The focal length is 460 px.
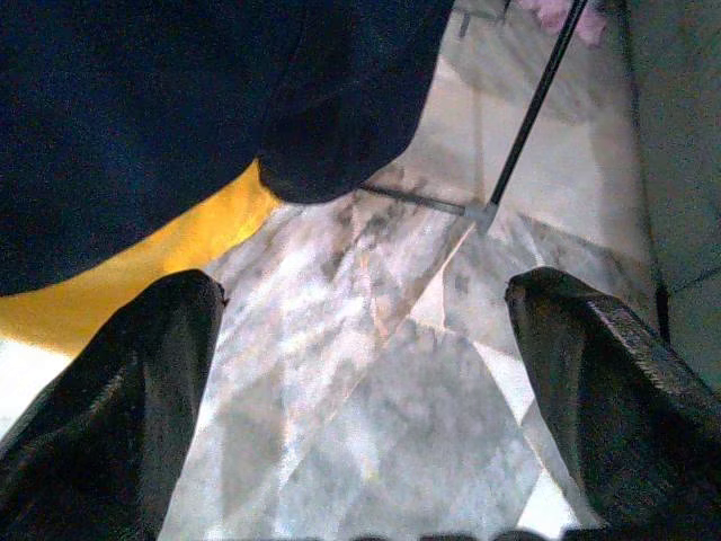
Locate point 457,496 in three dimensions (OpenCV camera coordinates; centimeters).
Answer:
(14.5, 33.9, 67.4)

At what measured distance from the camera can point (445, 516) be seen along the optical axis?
660mm

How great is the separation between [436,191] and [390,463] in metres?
0.521

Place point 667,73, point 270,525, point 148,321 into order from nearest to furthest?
point 148,321, point 270,525, point 667,73

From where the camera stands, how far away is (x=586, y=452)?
0.074 metres

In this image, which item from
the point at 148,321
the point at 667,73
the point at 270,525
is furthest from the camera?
the point at 667,73

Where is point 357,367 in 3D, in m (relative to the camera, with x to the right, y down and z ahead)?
(-0.004, 0.166, 0.752)

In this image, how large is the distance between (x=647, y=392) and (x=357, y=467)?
0.684m

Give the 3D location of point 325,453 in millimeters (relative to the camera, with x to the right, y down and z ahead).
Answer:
(-52, 280, 686)

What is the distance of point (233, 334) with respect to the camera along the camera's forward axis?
0.760m

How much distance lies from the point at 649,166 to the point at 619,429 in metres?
1.063

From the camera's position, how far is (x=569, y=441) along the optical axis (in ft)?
0.258

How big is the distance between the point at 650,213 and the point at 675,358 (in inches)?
39.77

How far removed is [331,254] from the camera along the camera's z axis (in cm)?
84.6

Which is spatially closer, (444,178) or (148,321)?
(148,321)

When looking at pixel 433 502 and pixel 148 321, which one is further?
pixel 433 502

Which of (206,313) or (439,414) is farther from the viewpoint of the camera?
(439,414)

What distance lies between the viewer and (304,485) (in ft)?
2.180

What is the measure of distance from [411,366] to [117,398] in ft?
2.376

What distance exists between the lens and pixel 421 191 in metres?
0.927

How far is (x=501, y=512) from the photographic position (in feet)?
2.194

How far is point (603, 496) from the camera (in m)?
0.069
